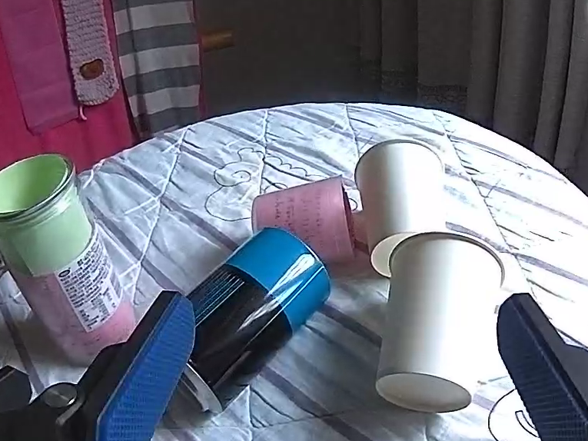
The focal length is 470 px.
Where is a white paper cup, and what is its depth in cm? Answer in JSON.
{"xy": [443, 296], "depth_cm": 24.0}
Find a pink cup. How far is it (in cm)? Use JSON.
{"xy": [315, 210], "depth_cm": 32.4}
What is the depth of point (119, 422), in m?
0.071
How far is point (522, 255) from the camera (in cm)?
34.0
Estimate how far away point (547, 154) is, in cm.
90.7
